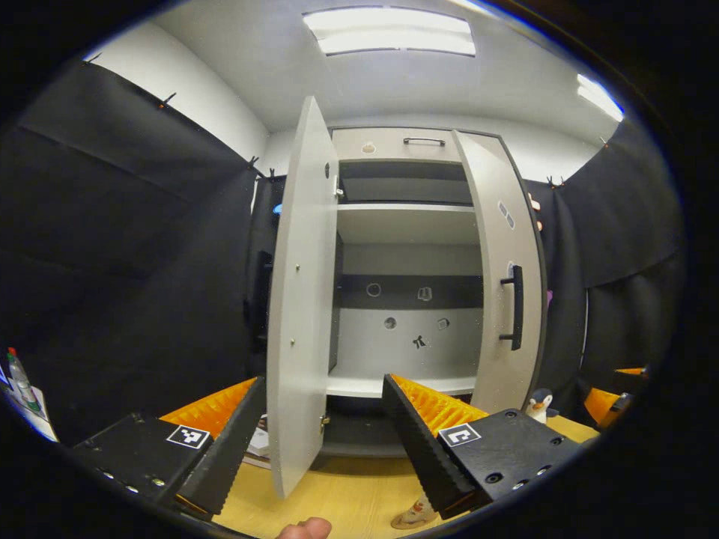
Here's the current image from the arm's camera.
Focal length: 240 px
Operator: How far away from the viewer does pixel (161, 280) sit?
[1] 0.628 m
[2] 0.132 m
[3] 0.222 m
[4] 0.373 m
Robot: 1
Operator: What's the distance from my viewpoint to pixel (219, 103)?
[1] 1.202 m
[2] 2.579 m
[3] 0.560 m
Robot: 1
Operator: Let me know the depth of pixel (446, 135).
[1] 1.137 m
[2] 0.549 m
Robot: 2
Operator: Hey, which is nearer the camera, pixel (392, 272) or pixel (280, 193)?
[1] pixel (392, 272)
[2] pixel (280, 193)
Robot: 1
